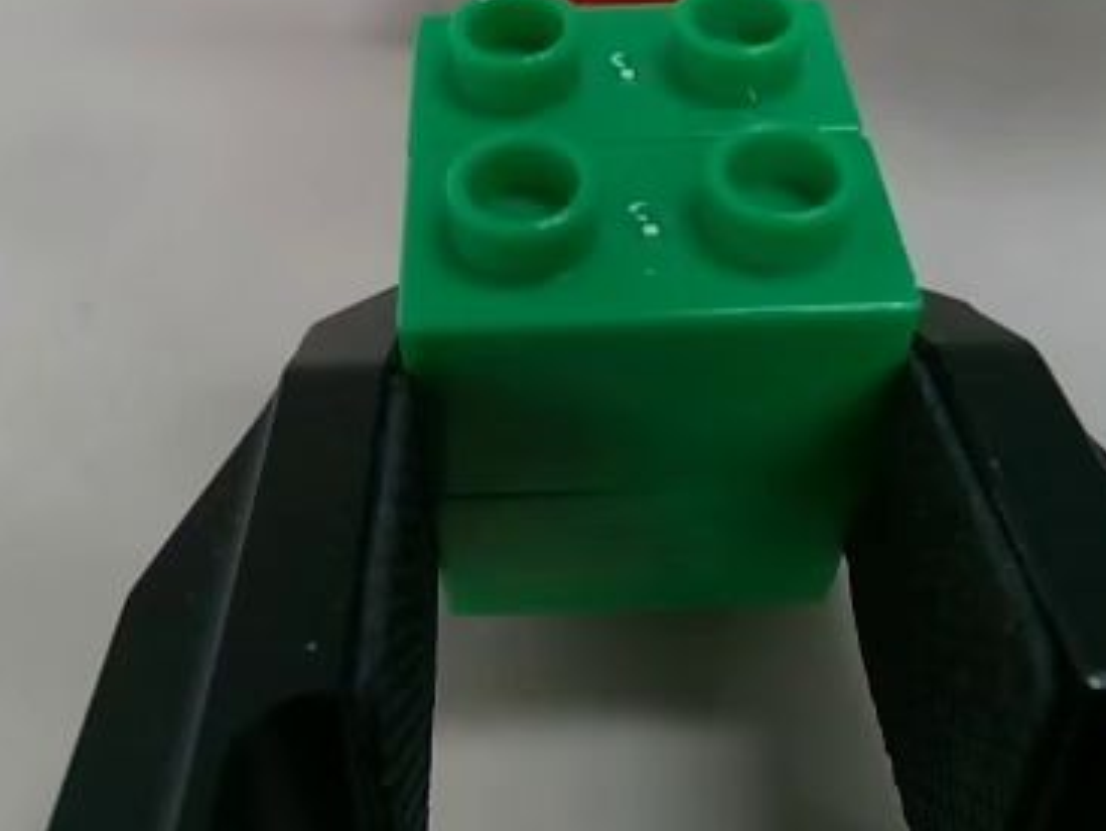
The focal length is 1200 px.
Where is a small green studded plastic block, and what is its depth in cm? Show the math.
Position in the image: (663, 306)
Edge pixels: (401, 305), (914, 283)
Size in pixels = √((914 − 401)² + (305 − 283)²) = 513 px
Actual size ≈ 3.2 cm
Distance from the camera = focal length × actual size / size in pixels = 1200 × 3.2 / 513 = 7.5 cm
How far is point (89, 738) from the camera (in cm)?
6.0
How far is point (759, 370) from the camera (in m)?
0.076
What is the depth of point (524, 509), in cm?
8.8
